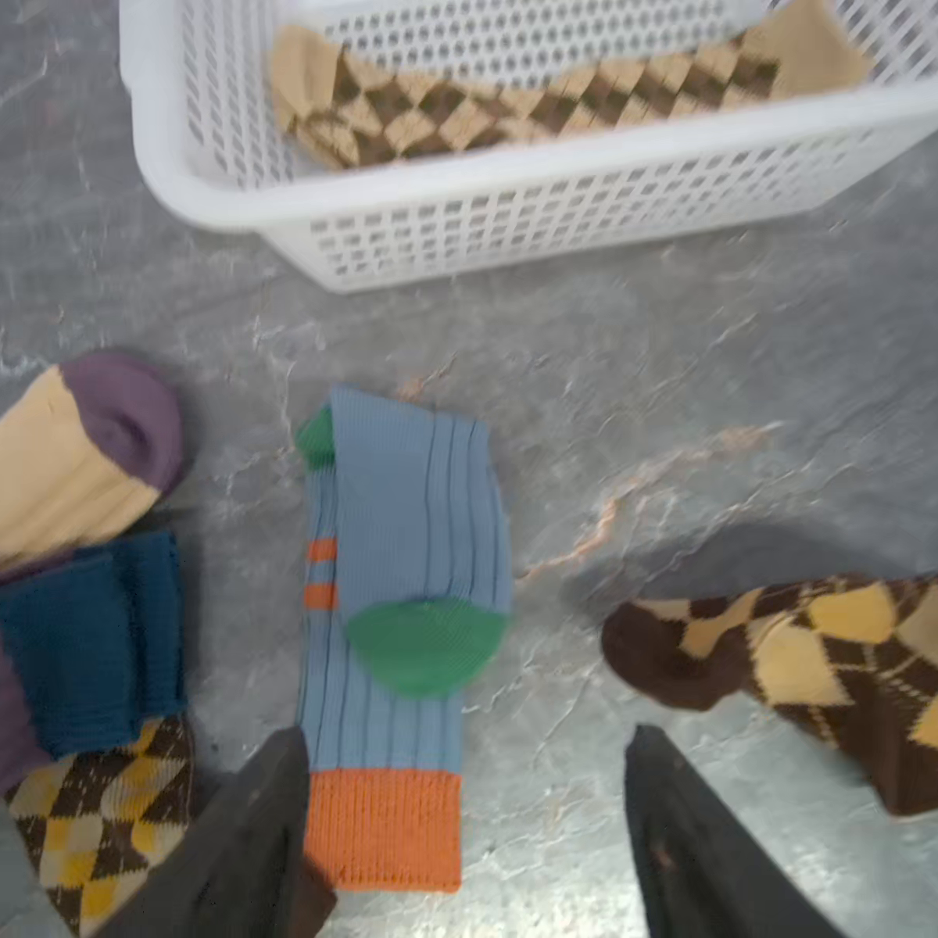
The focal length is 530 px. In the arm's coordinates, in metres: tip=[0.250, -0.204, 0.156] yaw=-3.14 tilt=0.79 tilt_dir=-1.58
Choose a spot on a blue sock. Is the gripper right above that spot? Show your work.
Blue sock: pixel (396, 568)
Where the gripper would land: (450, 696)
Gap right in the picture: about -0.023 m
Gap up in the picture: about 0.049 m
Picture right, in the arm's axes = (cos(yaw), sin(yaw)) = (cos(-3.14), sin(-3.14)) = (-1.000, -0.002)
Picture up, in the arm's axes = (-sin(yaw), cos(yaw)) = (0.002, -1.000)
Move = gap right * picture right + gap up * picture up = -0.023 * (-1.000, -0.002) + 0.049 * (0.002, -1.000) = (0.023, -0.049) m
Goal = tip + move = (0.250, -0.204) + (0.023, -0.049) = (0.273, -0.253) m
Length of the move = sqrt(0.023^2 + (-0.049)^2) = 0.054 m
Lined up (within 0.02 m)? 0.054 >= 0.02, so no
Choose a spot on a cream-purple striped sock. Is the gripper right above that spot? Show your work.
Cream-purple striped sock: pixel (23, 503)
Where the gripper would land: (450, 696)
Gap right in the picture: about -0.189 m
Gap up in the picture: about 0.075 m
Picture right, in the arm's axes = (cos(yaw), sin(yaw)) = (cos(-3.14), sin(-3.14)) = (-1.000, -0.002)
Picture up, in the arm's axes = (-sin(yaw), cos(yaw)) = (0.002, -1.000)
Move = gap right * picture right + gap up * picture up = -0.189 * (-1.000, -0.002) + 0.075 * (0.002, -1.000) = (0.189, -0.075) m
Goal = tip + move = (0.250, -0.204) + (0.189, -0.075) = (0.439, -0.279) m
Length of the move = sqrt(0.189^2 + (-0.075)^2) = 0.203 m
Lined up (within 0.02 m)? 0.203 >= 0.02, so no
